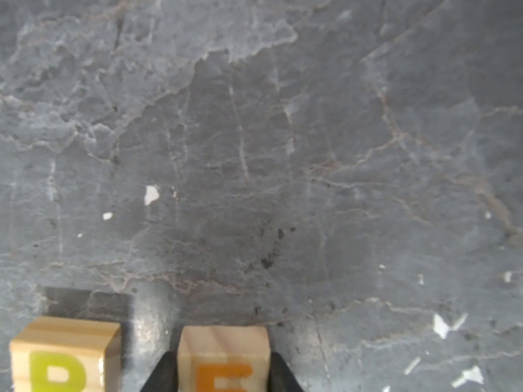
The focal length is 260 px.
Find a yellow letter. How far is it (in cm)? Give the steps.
Position in the image: (45, 388)
Endpoints: (31, 383), (85, 380)
Span in the image = sqrt((85 - 31)^2 + (383 - 380)^2) = 54 px
Real span ≈ 1.8 cm
Depth = focal length * real span / span in the image = 260 * 1.8 / 54 = 8.7 cm
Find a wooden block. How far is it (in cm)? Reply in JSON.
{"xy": [66, 353], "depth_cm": 8.0}
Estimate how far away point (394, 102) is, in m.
0.077
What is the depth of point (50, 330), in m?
0.085
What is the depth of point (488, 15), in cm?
7.2
